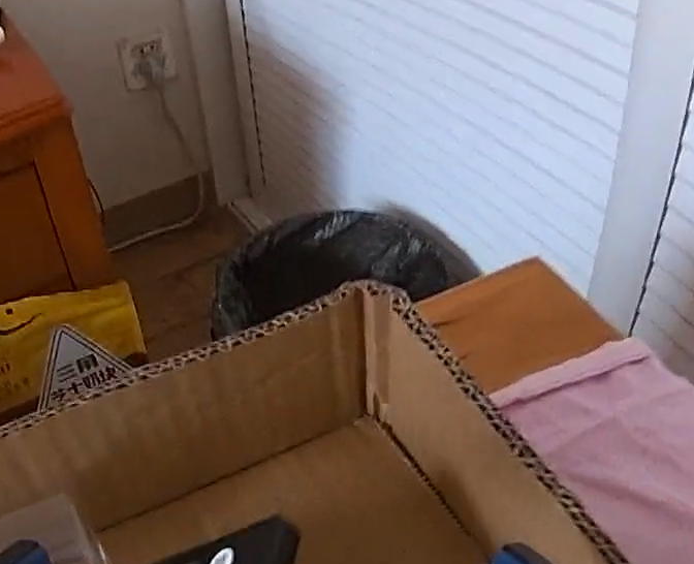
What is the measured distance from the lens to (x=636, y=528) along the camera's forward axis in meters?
0.253

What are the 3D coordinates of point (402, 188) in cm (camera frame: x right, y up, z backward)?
(6.6, 11.2, -91.6)

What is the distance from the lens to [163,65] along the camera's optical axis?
1151mm

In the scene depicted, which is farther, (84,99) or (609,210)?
(84,99)

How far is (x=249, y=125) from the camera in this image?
125.2 centimetres

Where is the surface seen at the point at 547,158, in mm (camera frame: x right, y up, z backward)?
(178, 111, -661)

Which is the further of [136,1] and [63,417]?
[136,1]

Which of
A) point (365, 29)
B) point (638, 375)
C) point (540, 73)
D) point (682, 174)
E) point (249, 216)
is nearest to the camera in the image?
point (638, 375)

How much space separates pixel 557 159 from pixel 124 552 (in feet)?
1.722

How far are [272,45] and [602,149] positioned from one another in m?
0.615

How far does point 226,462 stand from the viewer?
0.258 meters

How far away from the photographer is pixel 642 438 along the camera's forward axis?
282mm

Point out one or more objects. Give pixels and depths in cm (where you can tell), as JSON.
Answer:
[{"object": "cardboard box", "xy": [476, 400], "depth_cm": 20.9}, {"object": "clear jar", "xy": [32, 524]}]

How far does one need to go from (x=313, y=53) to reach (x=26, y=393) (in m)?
0.551

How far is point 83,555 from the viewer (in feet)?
0.638

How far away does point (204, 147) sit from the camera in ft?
4.222

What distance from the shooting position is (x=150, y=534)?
24.6 centimetres

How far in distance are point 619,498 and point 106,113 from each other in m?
1.062
